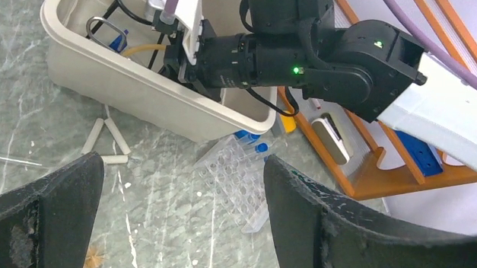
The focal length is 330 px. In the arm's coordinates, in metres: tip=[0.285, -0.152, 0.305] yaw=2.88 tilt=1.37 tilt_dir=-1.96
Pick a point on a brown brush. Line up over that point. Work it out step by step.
Brown brush: pixel (95, 258)
Spot straight below the gripper: (55, 228)
Error right in the picture ≈ 0.045 m
Error up in the picture ≈ -0.030 m
Picture right, in the arm's axes = (cos(yaw), sin(yaw)) = (cos(2.88), sin(2.88)) = (-0.966, 0.259)
Picture up, in the arm's axes = (-sin(yaw), cos(yaw)) = (-0.259, -0.966)
Move = error right · picture right + error up · picture up = 0.045 · (-0.966, 0.259) + (-0.030) · (-0.259, -0.966) = (-0.036, 0.041) m
Goal = tip + move = (0.285, -0.152) + (-0.036, 0.041) = (0.249, -0.111) m
Length of the move = √((-0.036)² + 0.041²) = 0.055 m
Lined up to begin with (within 0.02 m)? 0.055 ≥ 0.02, so no
